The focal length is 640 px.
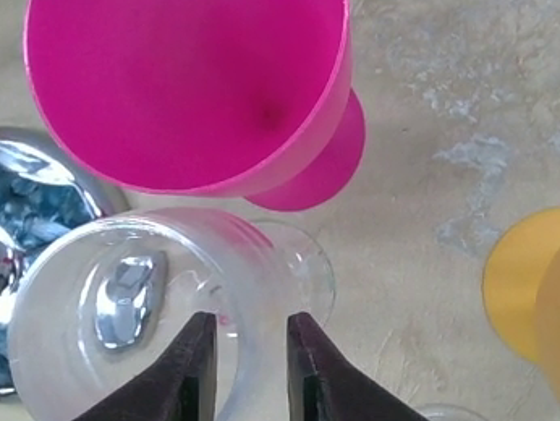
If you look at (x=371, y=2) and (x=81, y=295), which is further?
(x=371, y=2)

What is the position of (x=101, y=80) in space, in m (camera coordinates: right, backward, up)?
(-0.051, -0.181, 0.037)

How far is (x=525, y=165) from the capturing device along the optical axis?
29.9cm

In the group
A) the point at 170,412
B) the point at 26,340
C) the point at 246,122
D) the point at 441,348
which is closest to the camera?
the point at 170,412

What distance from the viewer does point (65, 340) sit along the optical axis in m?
0.159

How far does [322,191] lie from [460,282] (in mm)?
78

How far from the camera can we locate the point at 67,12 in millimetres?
170

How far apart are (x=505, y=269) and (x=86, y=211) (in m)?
0.201

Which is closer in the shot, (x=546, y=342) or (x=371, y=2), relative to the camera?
(x=546, y=342)

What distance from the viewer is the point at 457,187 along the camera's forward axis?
0.303 meters

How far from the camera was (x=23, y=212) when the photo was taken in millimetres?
316

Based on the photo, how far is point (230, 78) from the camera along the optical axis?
238 millimetres

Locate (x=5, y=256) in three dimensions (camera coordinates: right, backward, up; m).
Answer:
(-0.137, -0.312, -0.023)

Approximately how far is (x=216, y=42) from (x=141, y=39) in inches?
1.28

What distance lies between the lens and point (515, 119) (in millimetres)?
301

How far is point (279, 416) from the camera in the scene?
0.310 metres

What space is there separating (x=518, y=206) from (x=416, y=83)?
2.94 inches

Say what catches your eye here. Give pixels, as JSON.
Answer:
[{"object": "pink glass", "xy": [188, 23]}]
